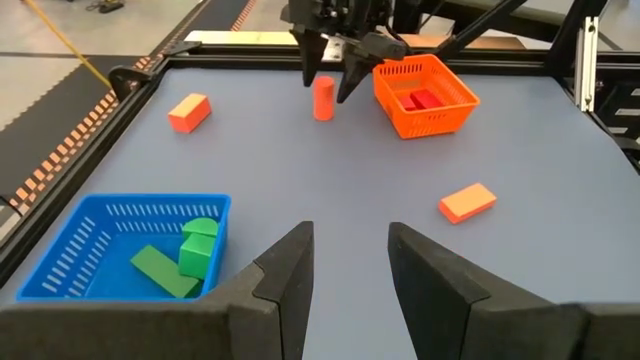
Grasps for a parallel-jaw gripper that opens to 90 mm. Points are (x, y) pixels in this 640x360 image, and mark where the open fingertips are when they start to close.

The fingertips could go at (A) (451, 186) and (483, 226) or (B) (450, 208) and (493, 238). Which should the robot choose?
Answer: A

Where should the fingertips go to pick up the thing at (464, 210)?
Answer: [[450, 191], [481, 221]]

